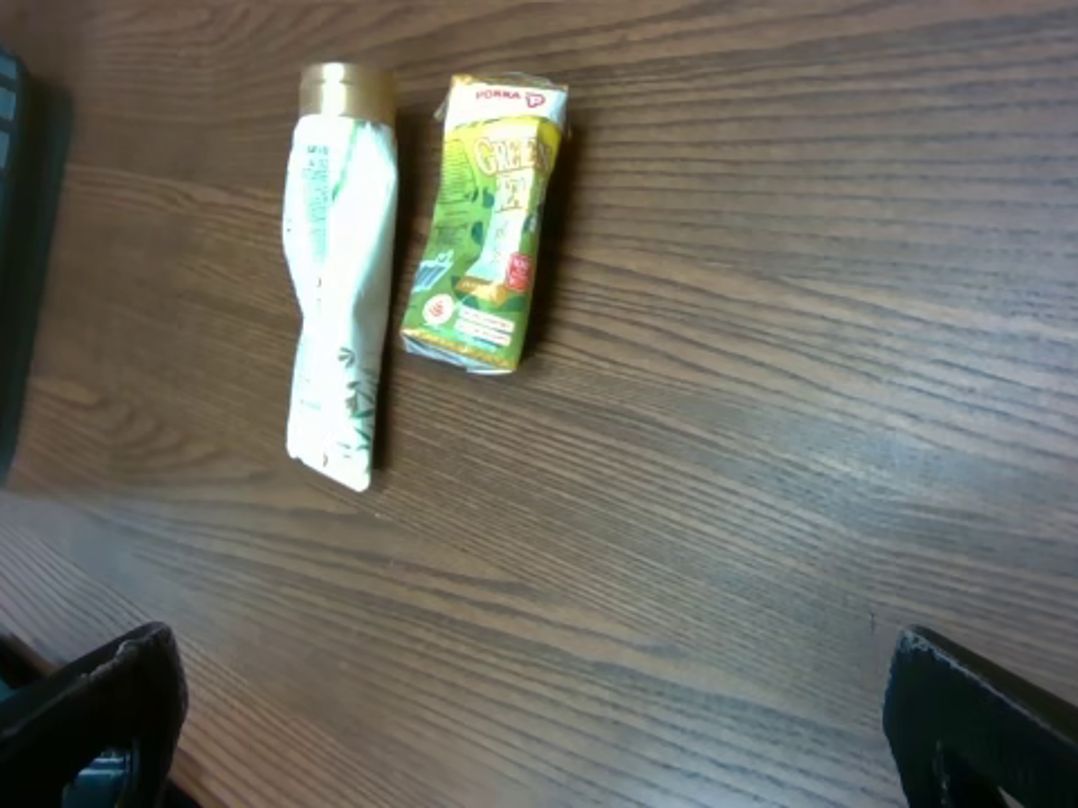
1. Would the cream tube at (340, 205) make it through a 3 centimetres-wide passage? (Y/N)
N
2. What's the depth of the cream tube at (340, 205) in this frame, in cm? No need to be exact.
37 centimetres
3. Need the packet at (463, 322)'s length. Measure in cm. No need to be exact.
13 centimetres
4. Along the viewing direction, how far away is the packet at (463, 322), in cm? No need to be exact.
32 centimetres
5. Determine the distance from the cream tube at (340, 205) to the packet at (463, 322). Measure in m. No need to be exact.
0.10 metres
